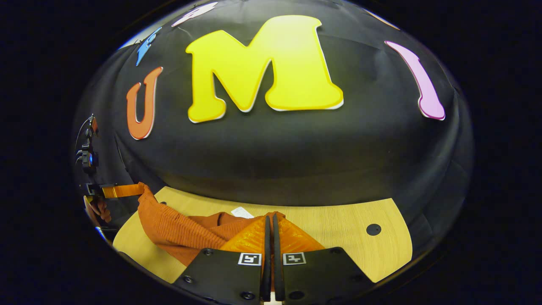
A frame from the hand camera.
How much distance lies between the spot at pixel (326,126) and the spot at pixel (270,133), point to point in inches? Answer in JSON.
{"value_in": 5}
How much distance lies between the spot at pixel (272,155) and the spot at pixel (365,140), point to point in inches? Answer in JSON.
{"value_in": 8}
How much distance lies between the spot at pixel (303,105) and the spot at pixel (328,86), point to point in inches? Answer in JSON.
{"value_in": 3}
